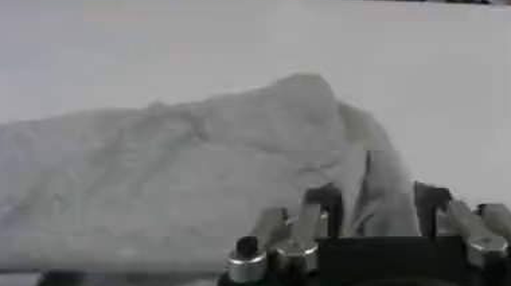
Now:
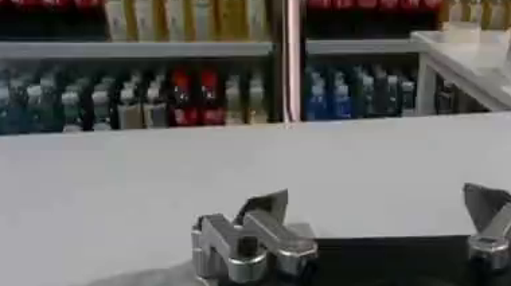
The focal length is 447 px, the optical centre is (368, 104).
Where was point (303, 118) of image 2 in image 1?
hidden
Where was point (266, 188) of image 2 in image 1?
[266, 53]
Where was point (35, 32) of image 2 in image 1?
out of view
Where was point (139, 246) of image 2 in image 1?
[113, 96]
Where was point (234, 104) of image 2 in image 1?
hidden
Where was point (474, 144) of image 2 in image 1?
[499, 32]
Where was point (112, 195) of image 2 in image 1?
[84, 47]
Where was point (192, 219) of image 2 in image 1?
[179, 75]
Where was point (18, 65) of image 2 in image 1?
out of view
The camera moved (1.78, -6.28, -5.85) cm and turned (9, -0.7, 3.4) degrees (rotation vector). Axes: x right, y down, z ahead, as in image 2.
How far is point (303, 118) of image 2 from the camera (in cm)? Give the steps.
In image 1: hidden, so can't triangulate
Estimated depth ≈ 131.9 cm
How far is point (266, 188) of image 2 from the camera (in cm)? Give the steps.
In image 1: (266, 53)
Lens distortion: small
Without the rotation = (266, 53) rotated by (-9, 0.7, -3.4) degrees = (271, 129)
Shift in y = 129 − 188 = -59 px
Pixels from centre = 129 − 104 = 25 px
Depth = (focal length × move down − pixels from centre × move ahead) ÷ shift = (447 × (-6.28) − 25 × (-5.85)) ÷ (-59) = (-2807.16 − (-146.25)) ÷ (-59) = -2660.91 ÷ (-59) = 45.1 cm
